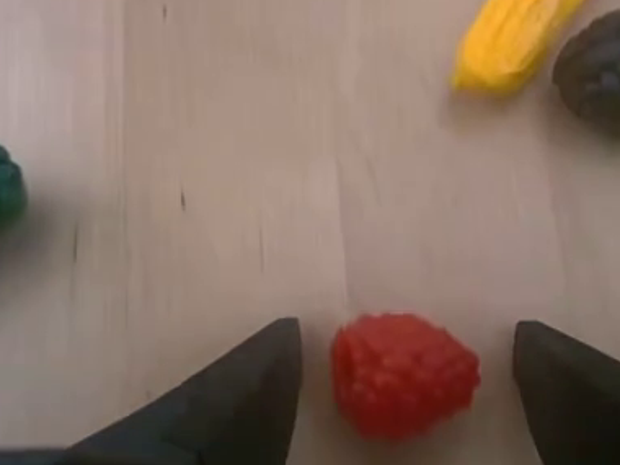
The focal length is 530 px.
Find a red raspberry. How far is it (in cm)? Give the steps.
Pixel: (405, 371)
Opposite edges: (334, 380), (479, 370)
Span in the image = sqrt((479 - 334)^2 + (380 - 370)^2) = 145 px
Real span: about 2.7 cm
Distance = focal length * real span / span in the image = 530 * 2.7 / 145 = 9.9 cm
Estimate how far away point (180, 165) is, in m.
0.127
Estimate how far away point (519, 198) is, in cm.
12.5
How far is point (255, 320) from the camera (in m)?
0.118
